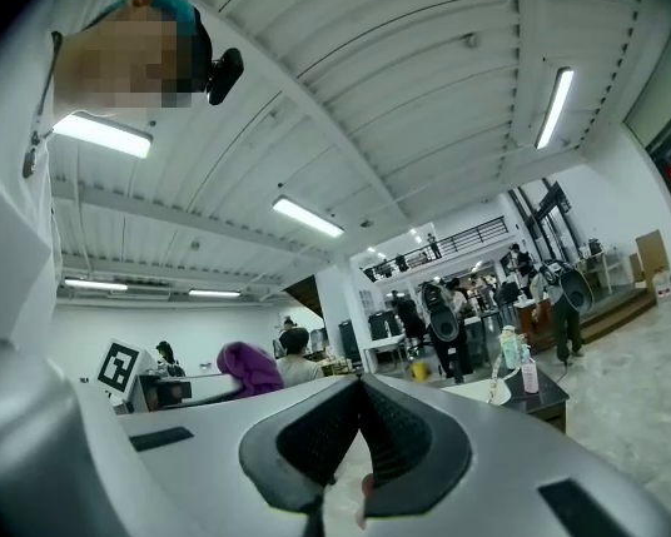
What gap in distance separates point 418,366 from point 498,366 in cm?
231.3

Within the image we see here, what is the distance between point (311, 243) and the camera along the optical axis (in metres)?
3.572

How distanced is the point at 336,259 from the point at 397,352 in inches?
87.91

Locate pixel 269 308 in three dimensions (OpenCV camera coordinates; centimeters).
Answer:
(-189.2, 112.5, 526.5)

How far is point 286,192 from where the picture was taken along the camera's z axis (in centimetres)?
220.2

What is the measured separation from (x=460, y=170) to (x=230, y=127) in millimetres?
2688

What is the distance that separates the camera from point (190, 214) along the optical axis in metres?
2.040

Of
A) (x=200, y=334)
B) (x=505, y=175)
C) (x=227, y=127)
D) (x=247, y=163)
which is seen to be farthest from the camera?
(x=200, y=334)

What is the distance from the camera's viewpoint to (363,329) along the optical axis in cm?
344.1

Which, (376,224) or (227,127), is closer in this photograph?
(227,127)

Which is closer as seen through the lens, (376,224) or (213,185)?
(213,185)

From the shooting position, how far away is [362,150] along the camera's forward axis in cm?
183.1

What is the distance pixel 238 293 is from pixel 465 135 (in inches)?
196.72

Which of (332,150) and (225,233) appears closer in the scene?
(332,150)

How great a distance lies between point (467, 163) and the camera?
2.101 metres

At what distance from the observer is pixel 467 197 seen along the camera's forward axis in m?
2.682

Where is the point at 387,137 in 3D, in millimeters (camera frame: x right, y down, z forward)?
(496, -1358, 1685)

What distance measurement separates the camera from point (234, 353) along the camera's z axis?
200 millimetres

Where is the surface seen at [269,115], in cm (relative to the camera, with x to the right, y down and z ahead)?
(-55.8, -122.9, 129.0)

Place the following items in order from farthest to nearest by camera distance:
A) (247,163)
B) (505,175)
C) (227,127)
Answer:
(505,175) → (247,163) → (227,127)

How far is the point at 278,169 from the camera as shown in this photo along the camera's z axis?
73.17 inches

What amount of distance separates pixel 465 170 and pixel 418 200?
87.9 centimetres

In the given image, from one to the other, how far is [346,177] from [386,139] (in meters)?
0.641
